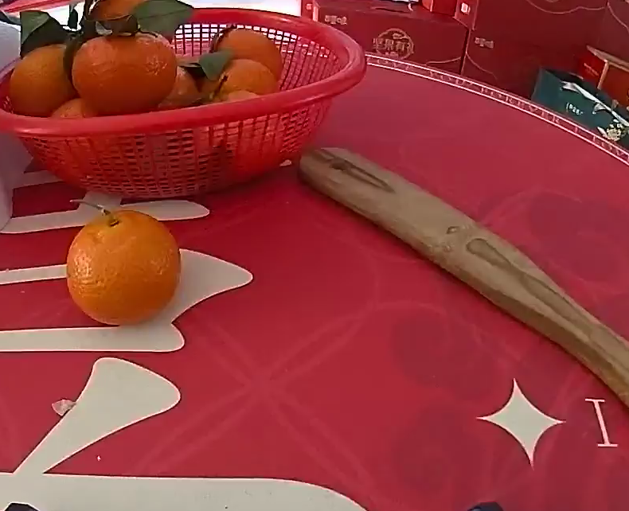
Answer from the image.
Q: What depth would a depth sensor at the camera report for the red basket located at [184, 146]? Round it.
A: 15 cm
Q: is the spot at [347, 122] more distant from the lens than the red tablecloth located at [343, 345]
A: yes
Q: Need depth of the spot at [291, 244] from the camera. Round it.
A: 17 cm
